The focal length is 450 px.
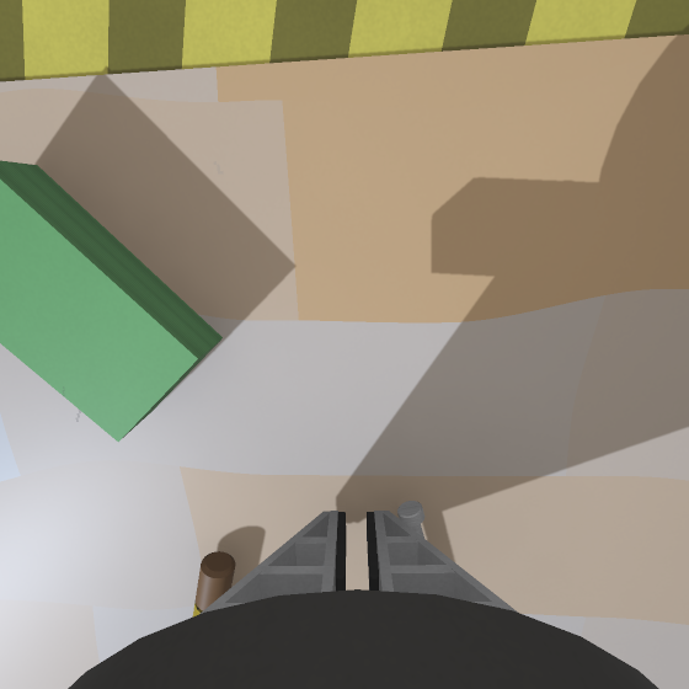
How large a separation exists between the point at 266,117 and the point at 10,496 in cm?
10.8

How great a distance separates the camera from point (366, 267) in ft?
0.287

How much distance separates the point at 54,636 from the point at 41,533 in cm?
3.5

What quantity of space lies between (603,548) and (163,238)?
0.118 metres

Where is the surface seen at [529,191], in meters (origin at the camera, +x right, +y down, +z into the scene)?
(0.034, -0.028, 0.081)

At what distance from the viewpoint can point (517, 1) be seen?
74 millimetres

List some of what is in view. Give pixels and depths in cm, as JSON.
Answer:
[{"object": "block", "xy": [89, 306], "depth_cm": 7.9}]

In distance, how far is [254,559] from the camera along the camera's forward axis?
0.110 metres

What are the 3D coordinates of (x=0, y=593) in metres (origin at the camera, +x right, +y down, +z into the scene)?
(-0.092, 0.067, 0.120)

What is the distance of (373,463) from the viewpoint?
0.100m

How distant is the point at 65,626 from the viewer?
0.122 m

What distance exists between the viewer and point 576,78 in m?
0.076

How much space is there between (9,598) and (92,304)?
0.097m

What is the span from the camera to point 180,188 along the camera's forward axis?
8.6 cm

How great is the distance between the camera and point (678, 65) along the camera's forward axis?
2.92 inches
